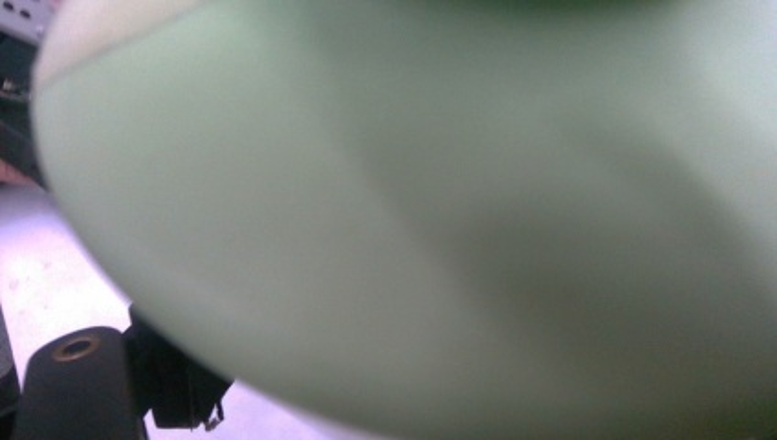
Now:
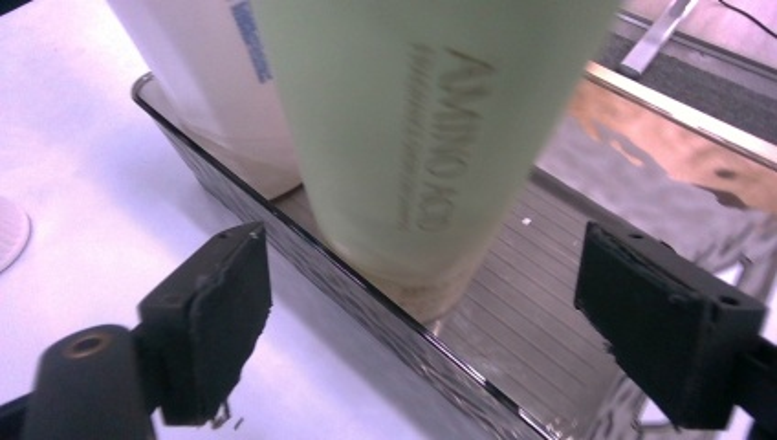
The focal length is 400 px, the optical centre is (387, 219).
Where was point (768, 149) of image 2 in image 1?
out of view
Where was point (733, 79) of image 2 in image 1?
out of view
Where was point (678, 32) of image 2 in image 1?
out of view
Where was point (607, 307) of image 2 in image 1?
on the gripper
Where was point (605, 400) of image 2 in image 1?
out of view
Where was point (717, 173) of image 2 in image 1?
out of view
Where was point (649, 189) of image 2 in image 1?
out of view
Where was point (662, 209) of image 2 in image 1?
out of view
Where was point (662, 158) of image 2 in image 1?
out of view
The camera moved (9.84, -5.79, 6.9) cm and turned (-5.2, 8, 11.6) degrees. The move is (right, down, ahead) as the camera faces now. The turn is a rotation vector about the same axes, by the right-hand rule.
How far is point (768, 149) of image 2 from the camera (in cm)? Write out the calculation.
Match in image 1: out of view, so can't triangulate
Depth by eye: about 29.6 cm
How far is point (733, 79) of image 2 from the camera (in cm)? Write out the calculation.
Match in image 1: out of view, so can't triangulate
Depth by eye: about 118.5 cm
